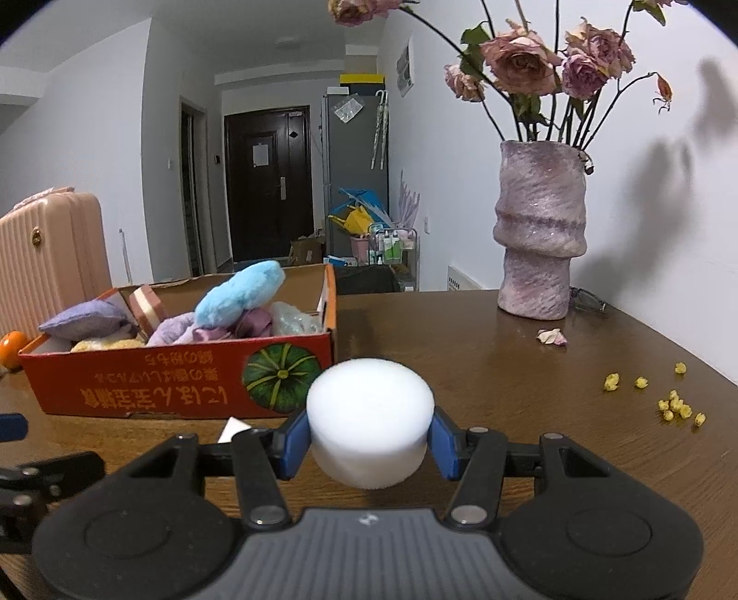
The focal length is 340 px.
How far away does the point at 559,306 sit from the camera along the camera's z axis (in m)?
0.430

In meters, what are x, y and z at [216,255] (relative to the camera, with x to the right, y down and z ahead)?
(-1.929, -0.974, 3.935)

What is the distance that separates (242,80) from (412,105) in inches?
125.98

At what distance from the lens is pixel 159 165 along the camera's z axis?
91.86 inches

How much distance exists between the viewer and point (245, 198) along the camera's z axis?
425.1 centimetres

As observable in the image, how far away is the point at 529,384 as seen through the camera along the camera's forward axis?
0.298 meters

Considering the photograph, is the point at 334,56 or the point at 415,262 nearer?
the point at 415,262

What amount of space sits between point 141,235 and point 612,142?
2.932 meters

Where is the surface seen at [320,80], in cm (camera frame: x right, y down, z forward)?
(-67.5, -340.8, 368.7)

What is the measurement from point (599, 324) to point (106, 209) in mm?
3160

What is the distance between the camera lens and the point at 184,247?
3.041m

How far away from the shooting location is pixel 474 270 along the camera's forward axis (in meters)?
1.193

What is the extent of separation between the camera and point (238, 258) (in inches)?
180.47

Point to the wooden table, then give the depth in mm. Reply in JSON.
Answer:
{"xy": [508, 369], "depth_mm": 324}

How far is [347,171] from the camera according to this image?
8.906 feet

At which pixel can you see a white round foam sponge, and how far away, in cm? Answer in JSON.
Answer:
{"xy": [370, 418], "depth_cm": 12.5}

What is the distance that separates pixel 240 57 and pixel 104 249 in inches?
161.94

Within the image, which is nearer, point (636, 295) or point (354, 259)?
point (636, 295)

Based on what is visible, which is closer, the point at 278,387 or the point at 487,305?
the point at 278,387
